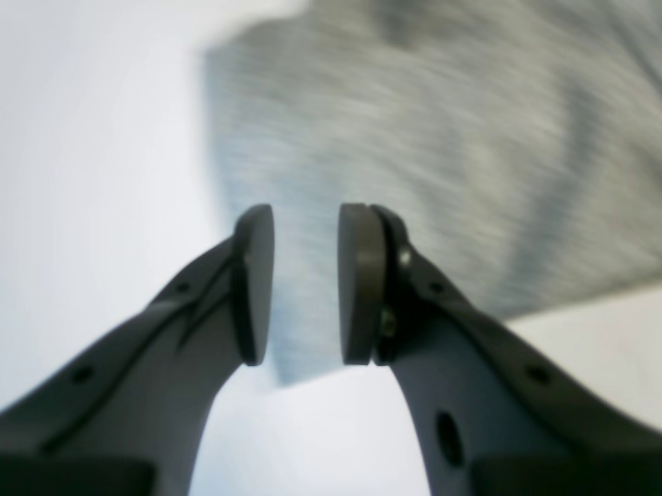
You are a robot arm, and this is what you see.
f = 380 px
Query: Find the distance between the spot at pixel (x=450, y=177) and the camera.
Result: The spot at pixel (x=450, y=177) lies at roughly 19.7 cm from the camera.
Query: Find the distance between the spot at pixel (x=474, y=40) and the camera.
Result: The spot at pixel (x=474, y=40) lies at roughly 19.3 cm from the camera.
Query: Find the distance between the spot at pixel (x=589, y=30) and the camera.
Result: The spot at pixel (x=589, y=30) lies at roughly 17.9 cm from the camera.
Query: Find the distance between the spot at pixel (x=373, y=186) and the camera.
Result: The spot at pixel (x=373, y=186) lies at roughly 20.6 cm from the camera.
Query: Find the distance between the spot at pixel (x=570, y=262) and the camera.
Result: The spot at pixel (x=570, y=262) lies at roughly 18.0 cm from the camera.
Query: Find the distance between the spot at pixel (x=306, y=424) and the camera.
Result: The spot at pixel (x=306, y=424) lies at roughly 21.4 cm from the camera.
